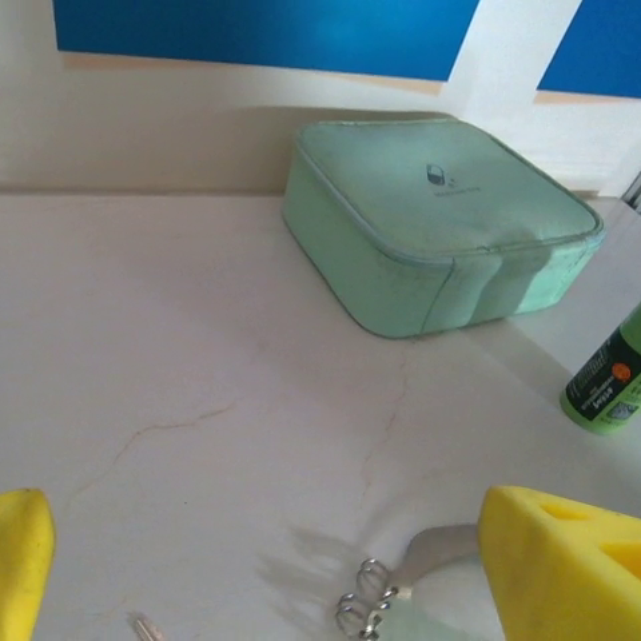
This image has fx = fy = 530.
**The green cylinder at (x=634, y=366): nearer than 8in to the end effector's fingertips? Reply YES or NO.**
NO

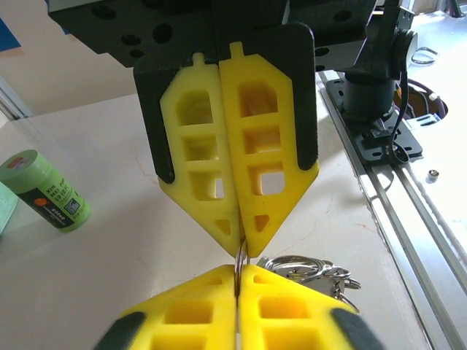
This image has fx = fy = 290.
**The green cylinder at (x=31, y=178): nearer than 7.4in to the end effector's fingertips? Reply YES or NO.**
NO

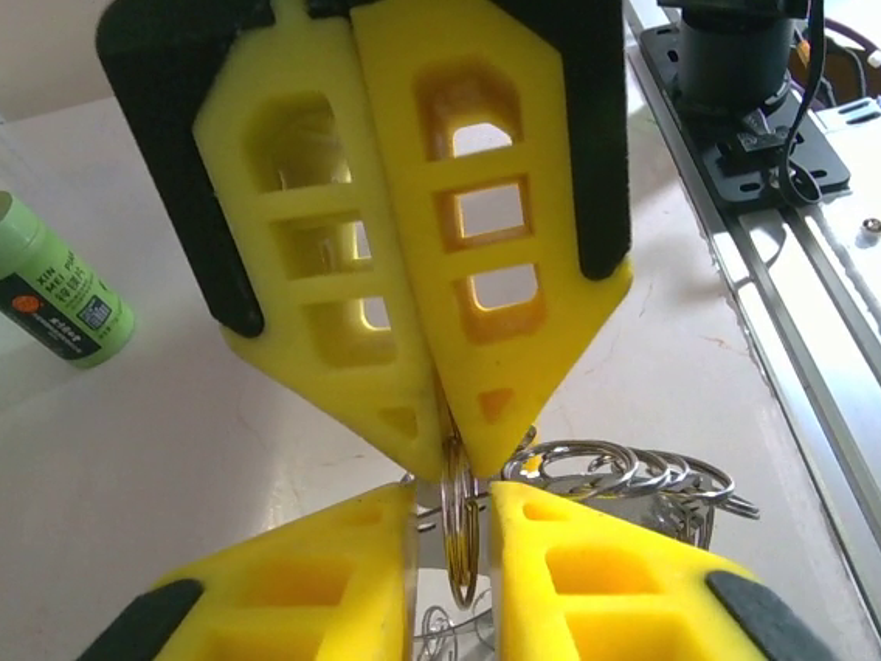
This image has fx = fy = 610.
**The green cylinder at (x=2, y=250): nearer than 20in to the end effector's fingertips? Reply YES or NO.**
YES

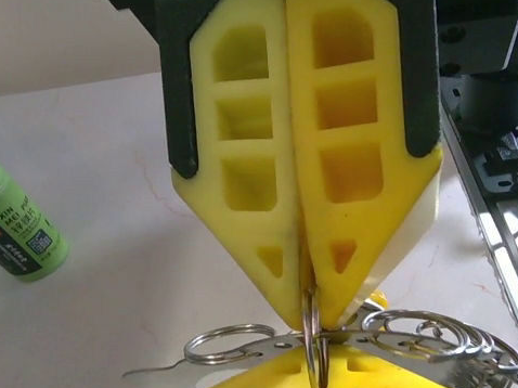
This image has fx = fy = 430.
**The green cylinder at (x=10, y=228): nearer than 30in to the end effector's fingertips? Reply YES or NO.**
YES

